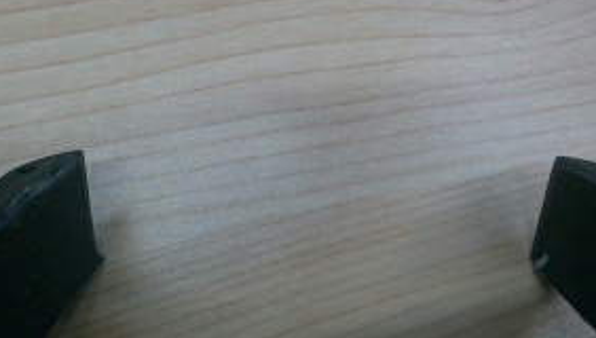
1. Relative to the camera, is the spot at pixel (x=294, y=178) nearer than the spot at pixel (x=563, y=263)? Reply YES or NO.
NO
2. Relative to the camera, is the spot at pixel (x=161, y=20) nearer than the spot at pixel (x=360, y=330)? Reply YES or NO.
NO
3. How far from the camera would you say the spot at pixel (x=383, y=68) is?
117 millimetres
4. please estimate depth for the spot at pixel (x=491, y=199)
105 millimetres
5. What is the Euclidean distance between the spot at pixel (x=294, y=178) and the spot at pixel (x=360, y=330)?
35 millimetres
6. Estimate how far the spot at pixel (x=161, y=20) lies from the spot at pixel (x=563, y=263) in the physical scene.
106 millimetres
7. dist the spot at pixel (x=85, y=81) to the spot at pixel (x=383, y=68)?
75 millimetres
8. What's the depth to the spot at pixel (x=85, y=81)?
111 millimetres
